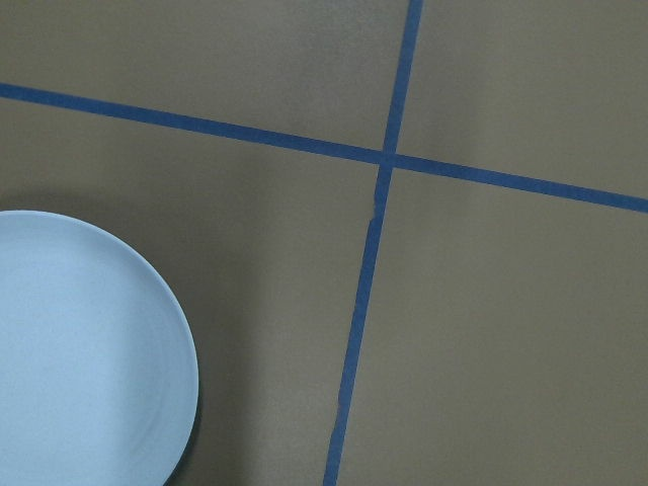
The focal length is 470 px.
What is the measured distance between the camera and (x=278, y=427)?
1.137 feet

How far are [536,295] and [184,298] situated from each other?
0.26 m

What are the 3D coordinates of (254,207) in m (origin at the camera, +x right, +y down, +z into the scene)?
(-0.052, -0.025, 0.341)

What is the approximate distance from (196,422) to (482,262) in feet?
0.80

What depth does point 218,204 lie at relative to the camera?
340 mm

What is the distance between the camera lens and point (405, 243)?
1.138ft

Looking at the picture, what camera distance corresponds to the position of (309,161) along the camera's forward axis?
0.34 m

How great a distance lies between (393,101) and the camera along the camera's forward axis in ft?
1.13

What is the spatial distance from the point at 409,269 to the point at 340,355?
0.268 ft

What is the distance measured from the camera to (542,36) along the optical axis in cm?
34.7

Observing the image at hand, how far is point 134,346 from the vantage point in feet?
1.11

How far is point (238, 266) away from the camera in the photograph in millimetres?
342

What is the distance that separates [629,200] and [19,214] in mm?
433

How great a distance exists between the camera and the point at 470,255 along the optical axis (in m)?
0.35

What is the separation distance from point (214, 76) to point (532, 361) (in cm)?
31.6

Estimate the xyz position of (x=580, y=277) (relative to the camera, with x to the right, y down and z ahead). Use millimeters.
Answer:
(193, 28, 353)

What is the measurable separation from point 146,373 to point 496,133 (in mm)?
311

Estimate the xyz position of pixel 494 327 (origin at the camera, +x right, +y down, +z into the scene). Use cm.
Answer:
(12.7, 6.5, 35.1)
